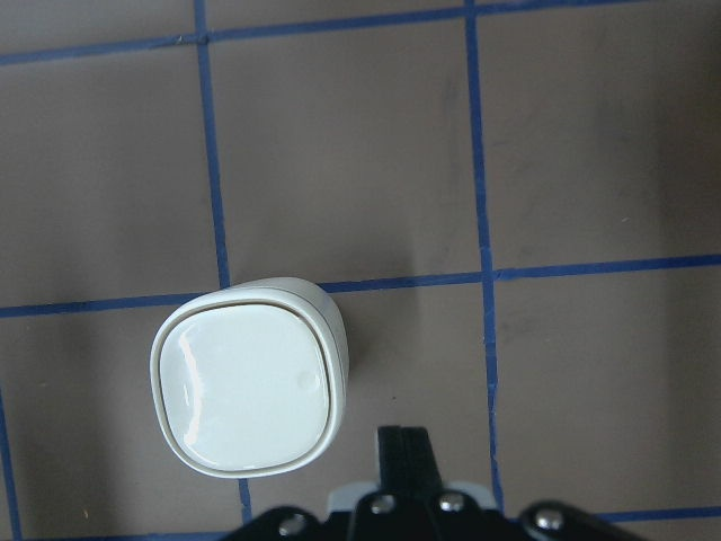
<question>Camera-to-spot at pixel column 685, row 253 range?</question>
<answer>467 mm</answer>
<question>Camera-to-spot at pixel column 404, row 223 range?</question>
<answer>476 mm</answer>
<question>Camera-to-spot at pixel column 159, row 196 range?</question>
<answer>481 mm</answer>
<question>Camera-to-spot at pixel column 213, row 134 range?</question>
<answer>475 mm</answer>
